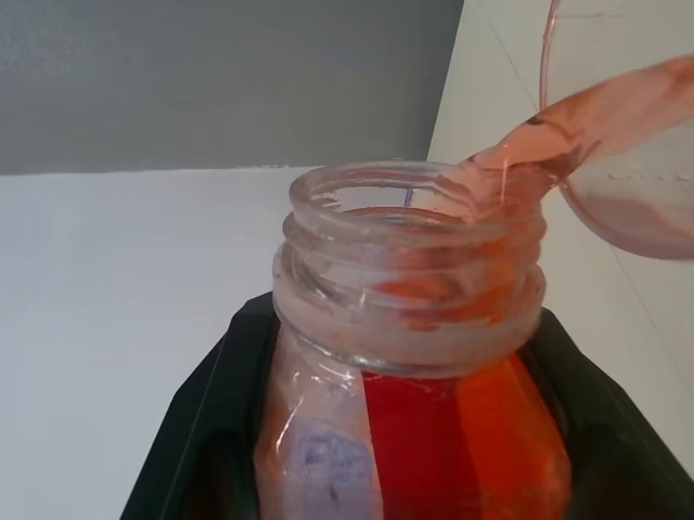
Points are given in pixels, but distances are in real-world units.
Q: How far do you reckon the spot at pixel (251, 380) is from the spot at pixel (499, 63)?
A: 50.0 cm.
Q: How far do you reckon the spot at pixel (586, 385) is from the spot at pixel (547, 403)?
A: 0.7 cm.
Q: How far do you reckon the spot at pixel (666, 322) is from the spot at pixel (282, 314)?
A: 27.7 cm.
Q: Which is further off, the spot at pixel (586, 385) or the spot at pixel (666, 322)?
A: The spot at pixel (666, 322).
